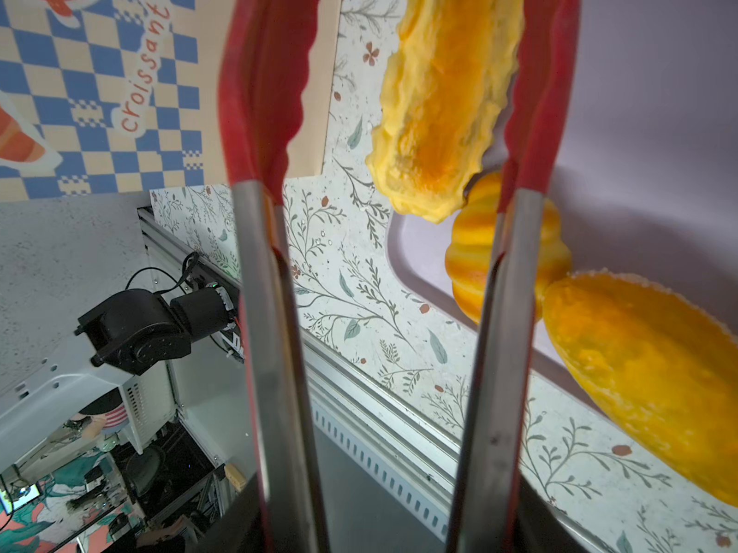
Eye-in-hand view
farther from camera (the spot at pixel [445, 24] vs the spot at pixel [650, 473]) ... The spot at pixel [650, 473]
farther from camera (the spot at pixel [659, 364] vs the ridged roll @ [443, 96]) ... The ridged roll @ [443, 96]
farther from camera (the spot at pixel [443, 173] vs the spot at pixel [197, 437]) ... The spot at pixel [197, 437]
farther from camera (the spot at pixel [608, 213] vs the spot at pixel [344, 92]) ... The spot at pixel [344, 92]
